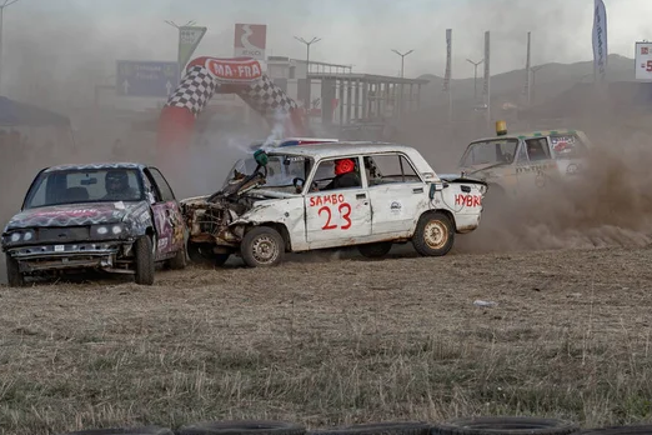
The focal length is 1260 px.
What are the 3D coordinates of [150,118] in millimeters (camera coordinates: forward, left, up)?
(50421, 7044, 3986)

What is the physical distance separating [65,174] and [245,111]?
41.3 meters

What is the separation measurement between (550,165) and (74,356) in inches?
497

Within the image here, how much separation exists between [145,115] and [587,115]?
2403 centimetres

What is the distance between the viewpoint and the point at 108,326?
10.4m

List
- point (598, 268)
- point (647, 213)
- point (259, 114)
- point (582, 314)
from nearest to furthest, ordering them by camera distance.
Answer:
point (582, 314) < point (598, 268) < point (647, 213) < point (259, 114)

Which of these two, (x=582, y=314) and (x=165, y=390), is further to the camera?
(x=582, y=314)

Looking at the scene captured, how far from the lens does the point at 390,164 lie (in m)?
17.9

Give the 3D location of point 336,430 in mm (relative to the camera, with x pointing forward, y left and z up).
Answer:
(6237, -53, -1059)

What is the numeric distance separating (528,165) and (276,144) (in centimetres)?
466

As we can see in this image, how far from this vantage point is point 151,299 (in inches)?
497

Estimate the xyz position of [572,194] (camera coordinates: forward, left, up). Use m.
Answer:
(19.41, -3.80, 0.36)

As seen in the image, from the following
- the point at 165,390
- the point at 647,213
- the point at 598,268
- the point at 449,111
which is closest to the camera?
the point at 165,390

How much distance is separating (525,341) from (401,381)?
5.42 feet

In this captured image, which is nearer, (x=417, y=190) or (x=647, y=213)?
(x=417, y=190)

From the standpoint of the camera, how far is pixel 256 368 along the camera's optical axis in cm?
852

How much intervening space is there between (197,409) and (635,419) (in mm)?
2498

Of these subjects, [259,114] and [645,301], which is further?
[259,114]

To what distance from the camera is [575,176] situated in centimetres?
2016

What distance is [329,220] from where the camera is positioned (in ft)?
51.9

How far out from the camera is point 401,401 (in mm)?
7420

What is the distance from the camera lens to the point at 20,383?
812 centimetres

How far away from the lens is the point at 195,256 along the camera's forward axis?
53.9 ft
